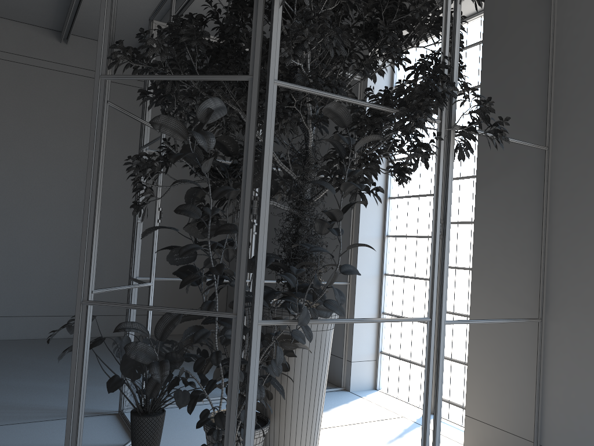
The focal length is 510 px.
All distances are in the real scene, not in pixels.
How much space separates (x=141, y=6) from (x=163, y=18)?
13.0 inches

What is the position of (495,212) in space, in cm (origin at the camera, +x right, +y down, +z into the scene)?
(145, -7, 378)

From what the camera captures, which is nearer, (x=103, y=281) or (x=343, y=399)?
(x=343, y=399)

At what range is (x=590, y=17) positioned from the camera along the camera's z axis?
3262mm

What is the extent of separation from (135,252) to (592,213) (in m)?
3.47

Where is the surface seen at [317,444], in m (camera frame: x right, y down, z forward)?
(0.13, 1.48, 3.43)

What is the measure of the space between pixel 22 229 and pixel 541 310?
6.51 meters

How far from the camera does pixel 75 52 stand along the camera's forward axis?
291 inches

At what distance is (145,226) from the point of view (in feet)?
25.8

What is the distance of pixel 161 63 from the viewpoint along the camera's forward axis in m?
3.01

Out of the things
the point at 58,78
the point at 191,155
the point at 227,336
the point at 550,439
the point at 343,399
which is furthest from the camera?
the point at 58,78

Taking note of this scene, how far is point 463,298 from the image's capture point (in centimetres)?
469

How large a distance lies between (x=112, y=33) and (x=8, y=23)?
16.9 ft

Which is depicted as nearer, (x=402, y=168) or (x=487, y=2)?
(x=402, y=168)

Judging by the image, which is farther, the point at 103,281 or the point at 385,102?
the point at 103,281

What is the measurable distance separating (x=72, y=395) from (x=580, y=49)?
358cm

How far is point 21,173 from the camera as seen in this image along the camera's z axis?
7042 mm

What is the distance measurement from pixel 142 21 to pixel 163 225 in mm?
2957

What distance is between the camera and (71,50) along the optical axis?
7374mm

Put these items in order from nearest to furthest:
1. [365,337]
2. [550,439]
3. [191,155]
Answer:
1. [191,155]
2. [550,439]
3. [365,337]

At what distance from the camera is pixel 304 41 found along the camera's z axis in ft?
8.57

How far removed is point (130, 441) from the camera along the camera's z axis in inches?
138

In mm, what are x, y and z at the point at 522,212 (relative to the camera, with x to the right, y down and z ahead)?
(1569, -75, 3572)
